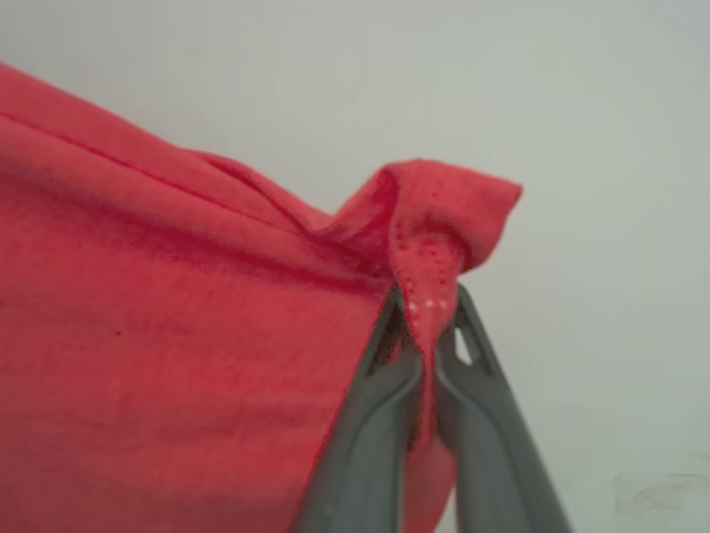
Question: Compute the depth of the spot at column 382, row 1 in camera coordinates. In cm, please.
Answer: 30.3cm.

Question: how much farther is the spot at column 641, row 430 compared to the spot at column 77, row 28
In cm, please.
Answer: 7.6cm.

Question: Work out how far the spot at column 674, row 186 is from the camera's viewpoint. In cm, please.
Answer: 32.8cm.

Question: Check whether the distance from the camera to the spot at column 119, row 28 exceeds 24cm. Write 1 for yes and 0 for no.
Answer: 1

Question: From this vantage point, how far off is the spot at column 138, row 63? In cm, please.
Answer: 32.8cm.

